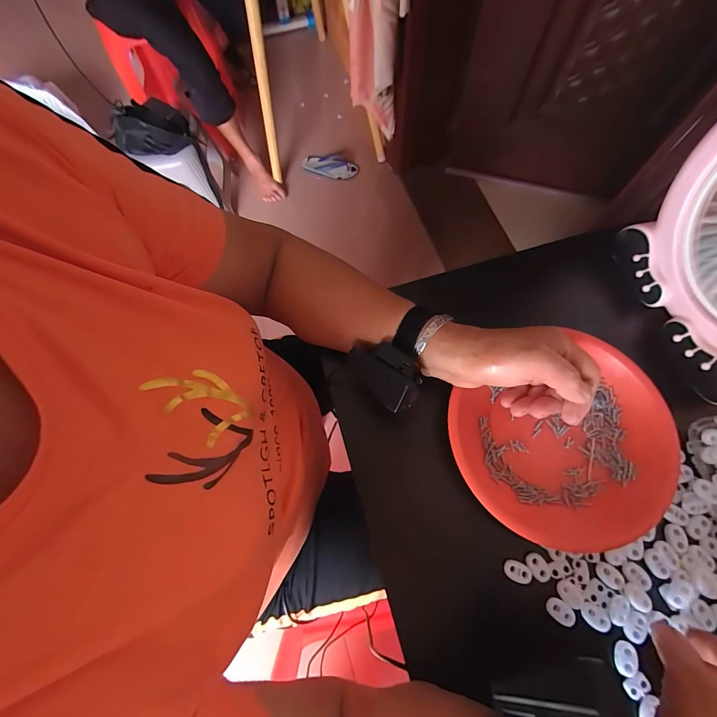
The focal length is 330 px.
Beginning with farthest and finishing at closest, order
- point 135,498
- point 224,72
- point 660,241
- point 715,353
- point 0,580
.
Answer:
point 224,72 > point 660,241 > point 715,353 > point 135,498 > point 0,580

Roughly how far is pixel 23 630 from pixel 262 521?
0.13m

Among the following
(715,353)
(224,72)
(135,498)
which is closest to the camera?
(135,498)

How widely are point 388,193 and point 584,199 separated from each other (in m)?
0.78

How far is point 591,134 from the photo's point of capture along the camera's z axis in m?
1.20

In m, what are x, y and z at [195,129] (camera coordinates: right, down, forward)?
(-0.539, -0.758, 1.097)

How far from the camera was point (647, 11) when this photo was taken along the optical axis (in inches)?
32.90

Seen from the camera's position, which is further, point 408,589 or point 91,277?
point 408,589

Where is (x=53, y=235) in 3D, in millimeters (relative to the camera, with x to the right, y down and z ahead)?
(-153, -62, 167)

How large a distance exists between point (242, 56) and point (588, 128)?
59.08 inches

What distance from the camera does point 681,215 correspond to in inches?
12.09

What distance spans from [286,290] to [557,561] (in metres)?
0.34

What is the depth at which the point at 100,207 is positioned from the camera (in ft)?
0.62

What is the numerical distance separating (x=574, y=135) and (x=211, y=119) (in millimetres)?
1301

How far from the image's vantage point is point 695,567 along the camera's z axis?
27.9 cm

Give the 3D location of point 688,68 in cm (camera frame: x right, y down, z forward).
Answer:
(94.1, -82.6, 94.6)

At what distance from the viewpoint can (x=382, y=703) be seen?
0.24m

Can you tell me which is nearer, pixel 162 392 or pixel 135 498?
pixel 135 498

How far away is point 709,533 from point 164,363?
1.513 feet

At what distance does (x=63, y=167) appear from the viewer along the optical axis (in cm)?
17.5

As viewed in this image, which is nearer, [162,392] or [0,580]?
[0,580]

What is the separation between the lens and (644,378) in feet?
1.04

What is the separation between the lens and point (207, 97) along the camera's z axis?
3.508 feet
